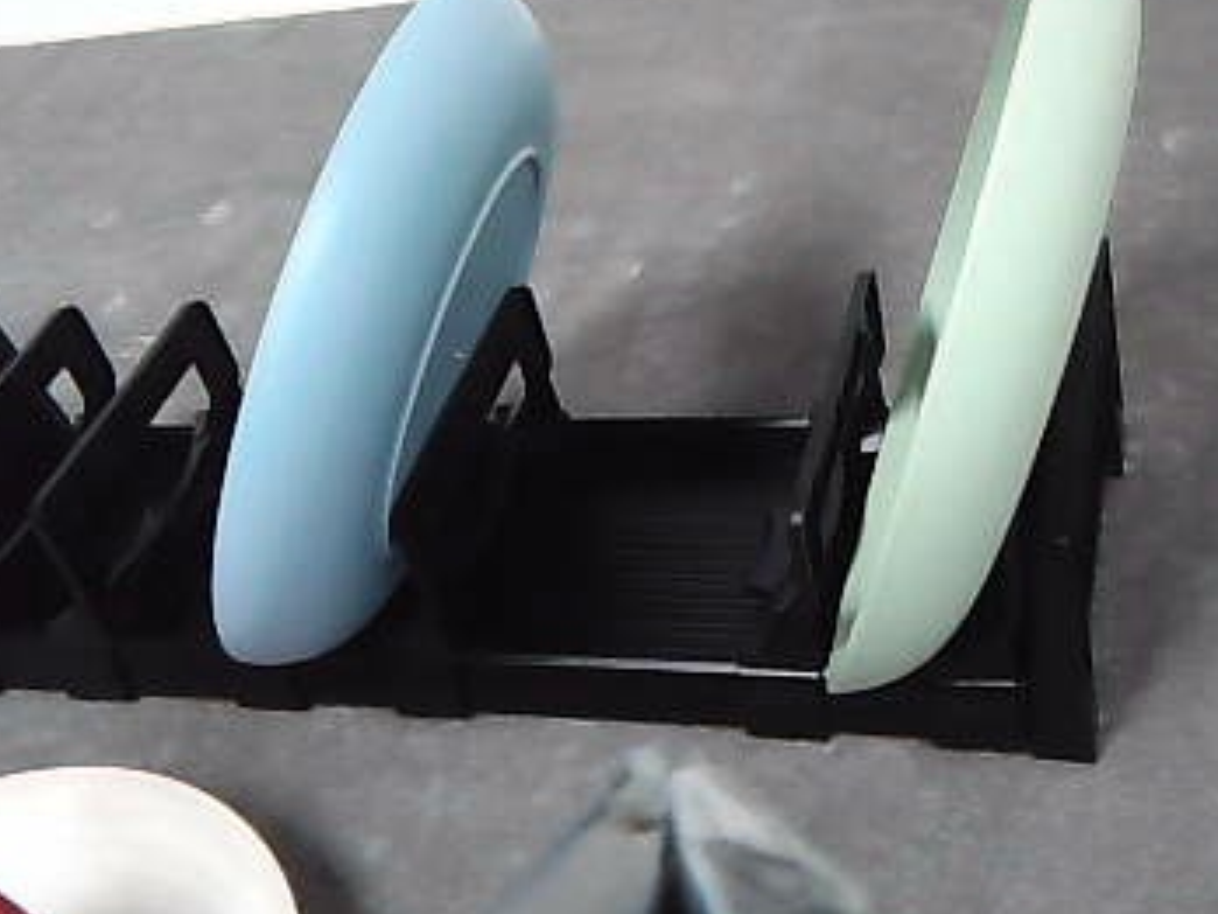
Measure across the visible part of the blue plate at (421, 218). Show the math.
Actual size ≈ 18.3 cm
Edge pixels: (243, 660), (517, 0)
Size in the image = √((517 − 243)² + (660 − 0)²) = 715 px
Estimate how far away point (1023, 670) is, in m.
0.390
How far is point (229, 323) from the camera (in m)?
0.663
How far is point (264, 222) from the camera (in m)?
0.716
